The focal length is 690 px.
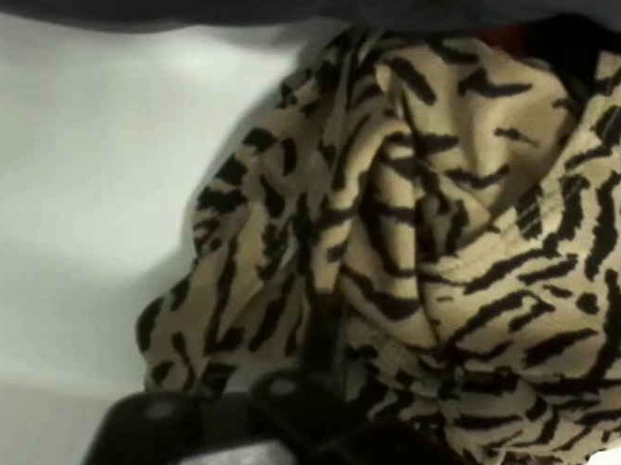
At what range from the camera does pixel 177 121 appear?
182 millimetres

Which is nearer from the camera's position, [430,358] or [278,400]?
[278,400]

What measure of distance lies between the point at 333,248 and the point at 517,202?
0.04 metres

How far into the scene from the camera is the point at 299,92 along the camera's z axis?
0.542 feet

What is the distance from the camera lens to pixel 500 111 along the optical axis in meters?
0.14

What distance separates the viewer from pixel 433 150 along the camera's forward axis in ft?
0.48

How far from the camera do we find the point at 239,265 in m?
0.17

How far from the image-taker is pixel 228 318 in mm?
169

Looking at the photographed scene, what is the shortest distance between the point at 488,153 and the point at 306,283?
5.0 centimetres

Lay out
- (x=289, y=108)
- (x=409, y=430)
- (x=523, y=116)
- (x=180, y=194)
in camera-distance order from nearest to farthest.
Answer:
(x=409, y=430) → (x=523, y=116) → (x=289, y=108) → (x=180, y=194)

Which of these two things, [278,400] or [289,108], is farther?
[289,108]

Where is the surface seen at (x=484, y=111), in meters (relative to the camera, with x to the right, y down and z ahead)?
(0.037, -0.026, 0.143)

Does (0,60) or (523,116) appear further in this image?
(0,60)

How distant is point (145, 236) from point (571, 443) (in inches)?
4.98

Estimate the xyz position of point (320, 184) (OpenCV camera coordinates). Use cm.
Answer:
(0.3, -1.1, 15.6)

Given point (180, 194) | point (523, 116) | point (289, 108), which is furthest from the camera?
point (180, 194)

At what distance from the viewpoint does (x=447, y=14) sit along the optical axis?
115 mm

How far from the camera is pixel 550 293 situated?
0.15 meters

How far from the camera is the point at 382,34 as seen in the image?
0.15 meters

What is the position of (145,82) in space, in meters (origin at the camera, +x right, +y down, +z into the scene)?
(-0.040, -0.037, 0.178)

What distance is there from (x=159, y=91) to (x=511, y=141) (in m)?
0.09

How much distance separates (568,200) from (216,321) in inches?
3.42

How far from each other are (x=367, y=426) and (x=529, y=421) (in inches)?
3.32
